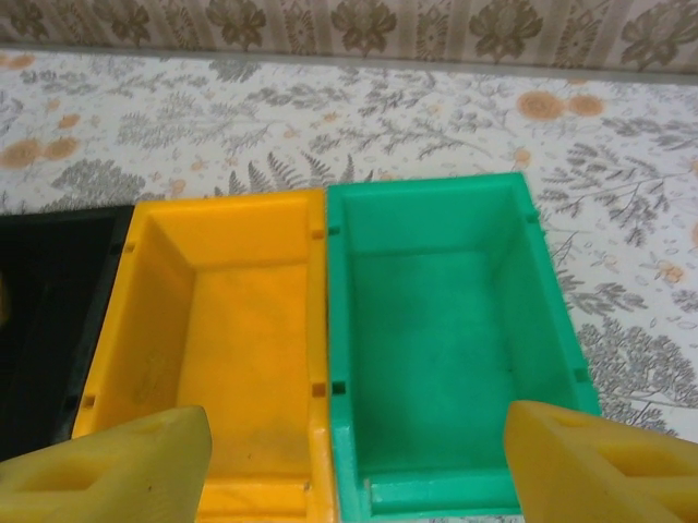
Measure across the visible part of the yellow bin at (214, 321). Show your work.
Real span ≈ 11.9 cm
Edge pixels: (91, 364), (327, 356)
Span in pixels = √((327 − 91)² + (364 − 356)²) = 236 px
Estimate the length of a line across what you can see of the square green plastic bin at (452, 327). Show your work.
Real span ≈ 12.0 cm
Edge pixels: (331, 355), (575, 339)
Span in pixels = √((575 − 331)² + (355 − 339)²) = 245 px
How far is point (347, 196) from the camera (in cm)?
26.3
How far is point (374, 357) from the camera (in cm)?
28.2
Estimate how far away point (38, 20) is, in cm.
51.1
